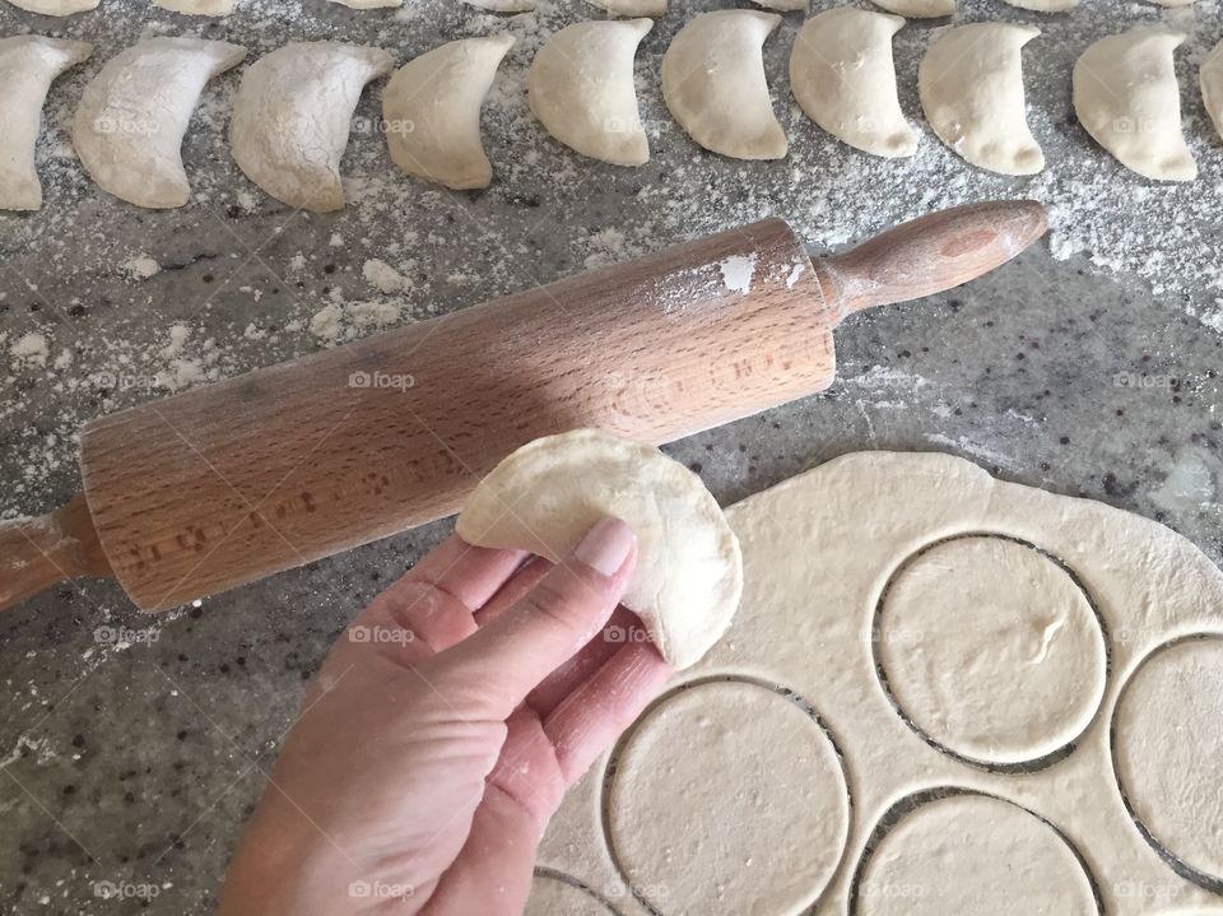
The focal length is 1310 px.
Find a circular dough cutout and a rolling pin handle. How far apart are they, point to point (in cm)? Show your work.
Circular dough cutout: pixel (991, 650), depth ≈ 45.8 cm
Rolling pin handle: pixel (930, 254), depth ≈ 42.0 cm
Offset across the image ≈ 13.6 cm
Depth offset = 45.8 - 42.0 = 3.8 cm
Straight-line distance = sqrt(offset across the image^2 + depth offset^2) = sqrt(13.6^2 + 3.8^2) = 14.1 cm
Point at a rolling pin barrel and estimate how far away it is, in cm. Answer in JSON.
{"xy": [449, 409], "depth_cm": 39.6}
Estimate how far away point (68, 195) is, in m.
0.494
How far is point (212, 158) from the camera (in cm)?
50.0
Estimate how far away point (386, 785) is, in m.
0.340
